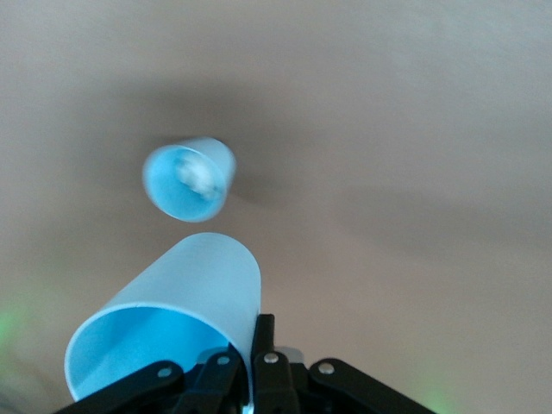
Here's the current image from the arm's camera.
* **point (x=509, y=88) depth value (centimeters):** 32.3
* **estimated depth of point (x=322, y=342) (centimeters):** 48.2
* **camera range to point (x=533, y=368) (centimeters):** 44.7
